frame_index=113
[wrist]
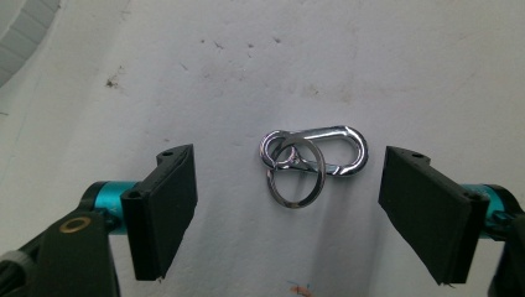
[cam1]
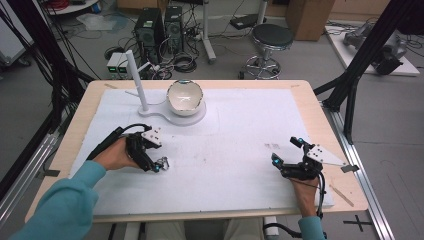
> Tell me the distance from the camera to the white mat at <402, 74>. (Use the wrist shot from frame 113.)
13.1 cm
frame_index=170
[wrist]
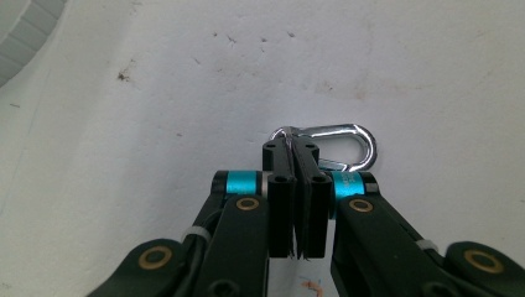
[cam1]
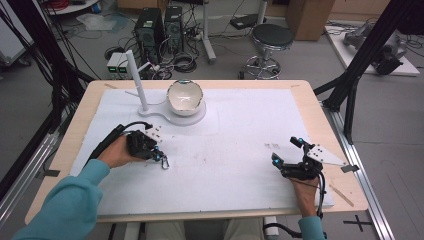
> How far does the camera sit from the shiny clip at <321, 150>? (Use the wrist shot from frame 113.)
12.5 cm
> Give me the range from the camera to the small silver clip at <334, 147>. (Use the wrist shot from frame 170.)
12.5 cm
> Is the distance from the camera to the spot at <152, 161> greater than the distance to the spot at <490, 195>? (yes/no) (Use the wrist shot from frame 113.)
Yes
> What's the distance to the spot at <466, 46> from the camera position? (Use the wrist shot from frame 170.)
13.1 cm
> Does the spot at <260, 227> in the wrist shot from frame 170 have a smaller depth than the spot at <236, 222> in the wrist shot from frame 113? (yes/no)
Yes
